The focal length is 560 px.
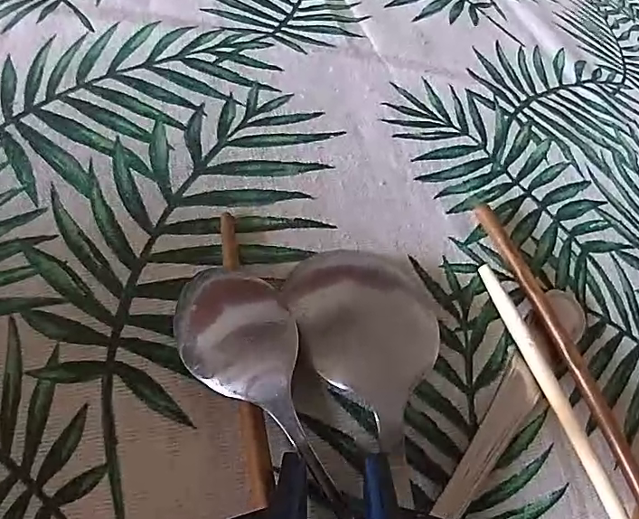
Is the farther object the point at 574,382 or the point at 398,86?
the point at 398,86

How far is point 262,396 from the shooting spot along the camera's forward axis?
13.2 centimetres

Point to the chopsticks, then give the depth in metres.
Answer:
(600, 410), 0.151 metres

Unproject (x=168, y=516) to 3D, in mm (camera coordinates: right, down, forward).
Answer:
(-36, 59, 117)

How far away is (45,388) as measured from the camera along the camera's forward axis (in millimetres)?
127

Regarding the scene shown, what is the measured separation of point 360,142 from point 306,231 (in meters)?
0.045

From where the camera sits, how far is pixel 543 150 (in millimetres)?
213

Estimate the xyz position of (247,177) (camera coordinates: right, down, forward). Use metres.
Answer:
(-0.023, -0.026, 0.174)

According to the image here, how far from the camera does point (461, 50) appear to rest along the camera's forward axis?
24.3cm

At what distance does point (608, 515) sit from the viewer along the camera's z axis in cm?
13.7

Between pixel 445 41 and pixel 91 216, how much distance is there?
177 millimetres

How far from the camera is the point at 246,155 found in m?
0.178

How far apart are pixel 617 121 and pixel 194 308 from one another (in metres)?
0.224

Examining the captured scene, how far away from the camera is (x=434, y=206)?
18.4 centimetres

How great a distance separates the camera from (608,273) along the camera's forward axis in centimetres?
18.8

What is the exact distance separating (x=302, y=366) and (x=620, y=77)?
259 mm

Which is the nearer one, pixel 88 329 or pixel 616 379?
pixel 88 329

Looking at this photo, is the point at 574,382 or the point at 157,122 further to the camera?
the point at 157,122
